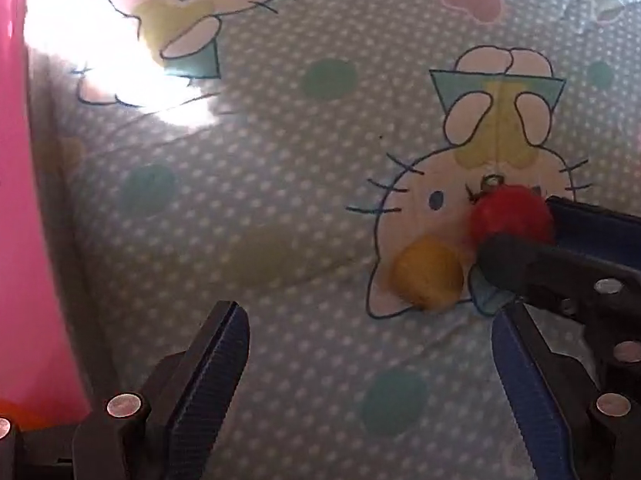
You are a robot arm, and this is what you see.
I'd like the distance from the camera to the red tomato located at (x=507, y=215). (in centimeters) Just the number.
15.7
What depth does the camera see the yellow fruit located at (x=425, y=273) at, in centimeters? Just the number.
14.9
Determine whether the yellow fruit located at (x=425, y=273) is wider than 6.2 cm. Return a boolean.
False
